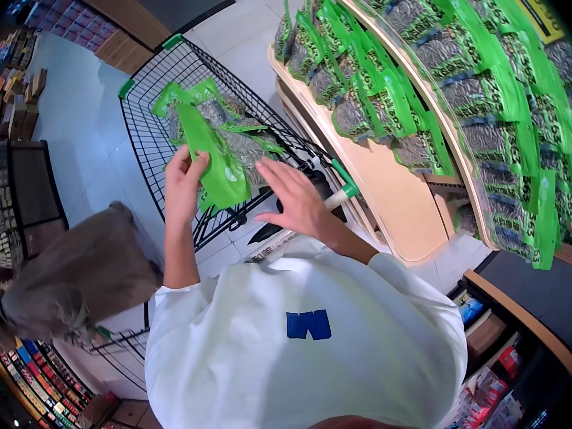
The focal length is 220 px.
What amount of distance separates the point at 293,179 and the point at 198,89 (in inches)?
29.89

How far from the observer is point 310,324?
0.244 meters

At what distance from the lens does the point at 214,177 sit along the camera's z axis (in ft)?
0.992

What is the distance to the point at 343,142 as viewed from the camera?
682 mm

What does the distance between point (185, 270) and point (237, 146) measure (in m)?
0.230

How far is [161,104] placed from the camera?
0.797 meters

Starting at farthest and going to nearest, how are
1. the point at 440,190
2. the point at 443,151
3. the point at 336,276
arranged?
the point at 440,190 > the point at 443,151 > the point at 336,276

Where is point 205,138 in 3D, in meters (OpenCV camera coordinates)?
(-0.117, -0.112, 0.294)

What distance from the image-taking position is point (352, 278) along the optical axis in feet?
0.993

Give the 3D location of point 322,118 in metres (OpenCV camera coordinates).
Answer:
(0.122, -0.316, 0.670)

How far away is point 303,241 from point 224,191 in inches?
10.33

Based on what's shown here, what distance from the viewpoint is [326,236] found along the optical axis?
0.355 meters

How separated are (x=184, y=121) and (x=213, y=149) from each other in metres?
0.063

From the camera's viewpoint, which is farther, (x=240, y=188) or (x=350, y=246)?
(x=350, y=246)

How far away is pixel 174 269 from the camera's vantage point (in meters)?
0.318

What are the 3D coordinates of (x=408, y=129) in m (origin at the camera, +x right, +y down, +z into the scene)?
(0.316, -0.215, 0.470)

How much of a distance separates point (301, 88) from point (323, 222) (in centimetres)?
53.3

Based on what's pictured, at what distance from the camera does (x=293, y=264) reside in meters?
0.377

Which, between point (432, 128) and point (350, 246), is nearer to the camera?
point (350, 246)

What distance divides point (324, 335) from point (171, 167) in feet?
0.953

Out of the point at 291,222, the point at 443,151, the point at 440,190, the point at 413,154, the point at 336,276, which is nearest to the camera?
the point at 336,276

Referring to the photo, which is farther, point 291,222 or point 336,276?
point 291,222

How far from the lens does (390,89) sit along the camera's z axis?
0.462 metres
